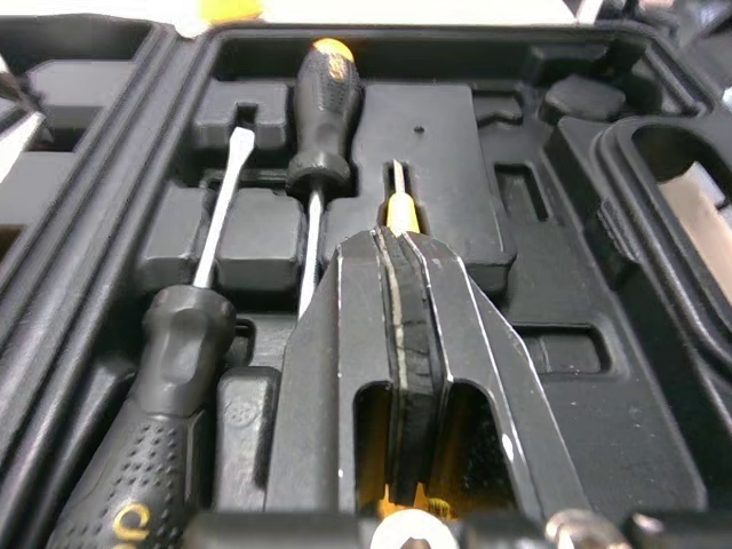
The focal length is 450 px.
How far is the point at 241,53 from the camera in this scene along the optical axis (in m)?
0.188

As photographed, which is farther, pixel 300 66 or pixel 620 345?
pixel 300 66

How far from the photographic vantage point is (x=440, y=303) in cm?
6.5

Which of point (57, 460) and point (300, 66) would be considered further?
point (300, 66)

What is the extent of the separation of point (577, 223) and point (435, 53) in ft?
0.322

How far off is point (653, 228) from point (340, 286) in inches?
3.78

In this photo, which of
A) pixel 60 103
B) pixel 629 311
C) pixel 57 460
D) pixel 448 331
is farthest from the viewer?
pixel 60 103

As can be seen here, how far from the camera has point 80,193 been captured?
12.9 cm

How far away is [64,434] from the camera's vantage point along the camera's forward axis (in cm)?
8.7

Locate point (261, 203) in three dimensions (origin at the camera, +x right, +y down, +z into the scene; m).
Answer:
(-0.030, -0.020, 0.130)

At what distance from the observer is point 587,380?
0.107 m

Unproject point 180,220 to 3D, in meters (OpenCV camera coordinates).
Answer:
(-0.052, -0.015, 0.125)

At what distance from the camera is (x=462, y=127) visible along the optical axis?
15.8 centimetres

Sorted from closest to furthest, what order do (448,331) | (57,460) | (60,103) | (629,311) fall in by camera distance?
(448,331) < (57,460) < (629,311) < (60,103)

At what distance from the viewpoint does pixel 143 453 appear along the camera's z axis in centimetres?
7.9

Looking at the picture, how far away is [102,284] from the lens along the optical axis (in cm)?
10.7

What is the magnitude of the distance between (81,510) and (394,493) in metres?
0.052

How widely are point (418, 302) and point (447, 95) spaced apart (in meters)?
0.129

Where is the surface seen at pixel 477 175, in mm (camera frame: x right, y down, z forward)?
(35, -31, 141)

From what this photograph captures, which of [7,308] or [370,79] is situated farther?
[370,79]

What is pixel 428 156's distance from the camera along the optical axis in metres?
0.147

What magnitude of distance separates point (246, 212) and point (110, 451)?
2.71 inches
